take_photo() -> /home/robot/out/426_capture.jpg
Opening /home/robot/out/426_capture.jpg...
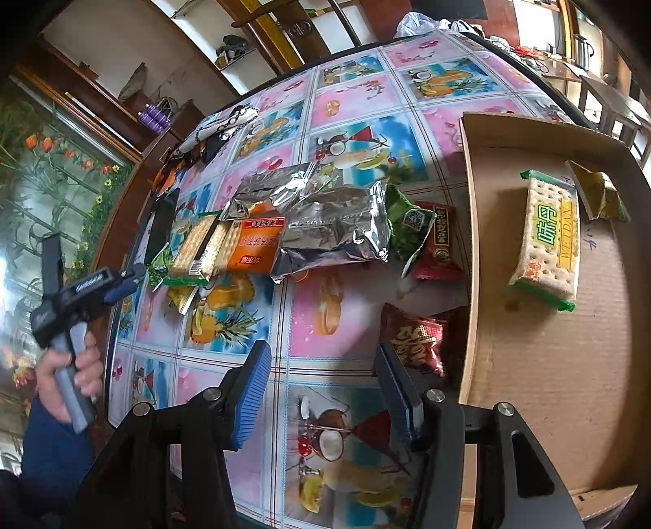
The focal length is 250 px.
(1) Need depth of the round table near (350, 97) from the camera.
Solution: 301 millimeters.
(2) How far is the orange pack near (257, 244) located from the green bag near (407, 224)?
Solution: 137 millimeters.
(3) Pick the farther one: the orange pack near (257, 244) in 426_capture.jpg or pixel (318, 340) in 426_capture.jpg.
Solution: The orange pack near (257, 244) in 426_capture.jpg.
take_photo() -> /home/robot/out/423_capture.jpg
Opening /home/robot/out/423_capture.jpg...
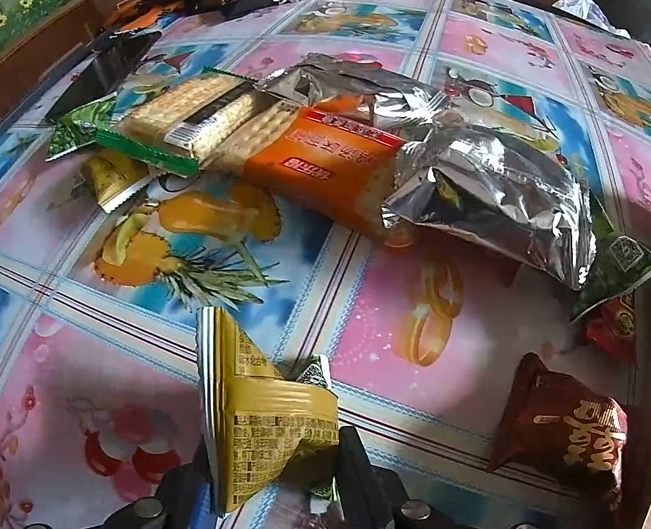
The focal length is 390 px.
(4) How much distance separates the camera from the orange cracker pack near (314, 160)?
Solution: 179 millimeters.
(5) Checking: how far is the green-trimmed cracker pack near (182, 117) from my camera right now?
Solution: 183 millimeters.
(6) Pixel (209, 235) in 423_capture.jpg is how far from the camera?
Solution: 184 millimeters.
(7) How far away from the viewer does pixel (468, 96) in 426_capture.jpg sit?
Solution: 210 millimeters.
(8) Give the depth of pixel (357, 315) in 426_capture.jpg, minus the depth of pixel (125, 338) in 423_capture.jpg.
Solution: 29 millimeters.
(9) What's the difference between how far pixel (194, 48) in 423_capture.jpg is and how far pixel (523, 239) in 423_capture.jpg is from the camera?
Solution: 198 millimeters.
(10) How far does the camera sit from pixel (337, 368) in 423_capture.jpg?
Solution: 143 millimeters.
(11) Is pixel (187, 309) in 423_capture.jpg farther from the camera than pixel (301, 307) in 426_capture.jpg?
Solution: No.
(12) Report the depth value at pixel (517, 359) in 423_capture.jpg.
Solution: 142 millimeters.
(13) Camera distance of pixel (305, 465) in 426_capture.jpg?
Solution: 153 millimeters.
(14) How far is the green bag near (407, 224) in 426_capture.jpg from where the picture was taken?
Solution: 152 millimeters.
